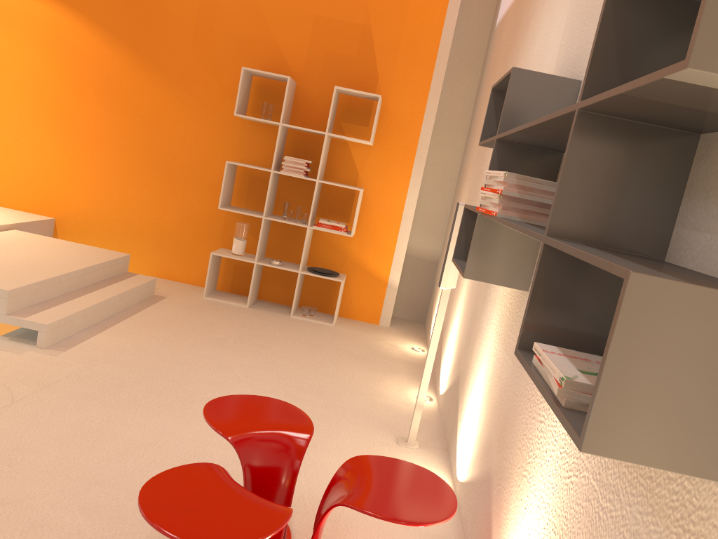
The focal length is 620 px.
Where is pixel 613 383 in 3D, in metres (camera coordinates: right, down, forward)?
(0.35, 0.16, 0.85)

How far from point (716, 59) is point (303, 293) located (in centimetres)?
515

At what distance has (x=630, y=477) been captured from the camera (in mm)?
1244

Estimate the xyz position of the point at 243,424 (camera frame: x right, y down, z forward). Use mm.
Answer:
(-397, 531, 2138)

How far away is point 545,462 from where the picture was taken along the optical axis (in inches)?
69.4

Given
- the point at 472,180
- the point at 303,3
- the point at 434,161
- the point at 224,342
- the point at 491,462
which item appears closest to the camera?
the point at 491,462

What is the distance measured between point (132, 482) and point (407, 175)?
3.81 m

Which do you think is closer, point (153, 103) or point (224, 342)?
point (224, 342)

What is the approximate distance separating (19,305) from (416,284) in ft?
11.9

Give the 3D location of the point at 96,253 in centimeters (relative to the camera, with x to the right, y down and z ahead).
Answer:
(-210, -13, 496)

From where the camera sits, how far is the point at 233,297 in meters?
5.64

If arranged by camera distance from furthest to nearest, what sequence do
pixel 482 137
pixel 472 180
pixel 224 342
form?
1. pixel 472 180
2. pixel 224 342
3. pixel 482 137

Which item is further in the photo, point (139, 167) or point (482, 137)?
point (139, 167)

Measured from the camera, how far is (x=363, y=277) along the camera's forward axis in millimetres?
5765

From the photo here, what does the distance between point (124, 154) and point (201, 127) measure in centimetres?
77

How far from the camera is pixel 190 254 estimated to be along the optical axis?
229 inches

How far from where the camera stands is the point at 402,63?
17.9ft

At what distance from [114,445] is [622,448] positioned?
239cm

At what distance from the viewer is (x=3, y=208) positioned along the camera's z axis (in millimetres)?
5830

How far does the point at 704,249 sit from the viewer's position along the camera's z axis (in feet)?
3.76

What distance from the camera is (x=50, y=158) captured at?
577 cm

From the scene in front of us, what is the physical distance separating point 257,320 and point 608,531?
4076 mm

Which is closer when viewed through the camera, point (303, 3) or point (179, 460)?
point (179, 460)
